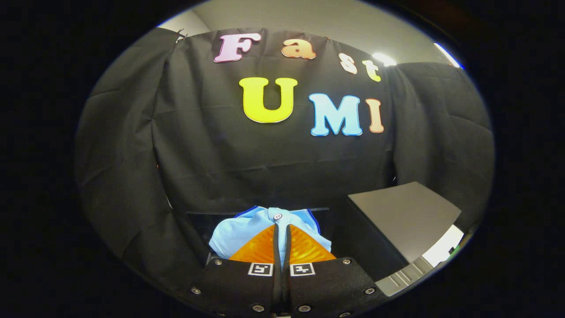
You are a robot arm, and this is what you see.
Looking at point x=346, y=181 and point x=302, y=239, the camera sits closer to point x=302, y=239.
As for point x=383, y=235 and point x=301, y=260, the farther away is point x=383, y=235.
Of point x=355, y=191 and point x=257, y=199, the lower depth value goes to point x=257, y=199.
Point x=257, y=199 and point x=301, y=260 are 77.7 centimeters apart.
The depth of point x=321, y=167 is 86.5 centimeters.
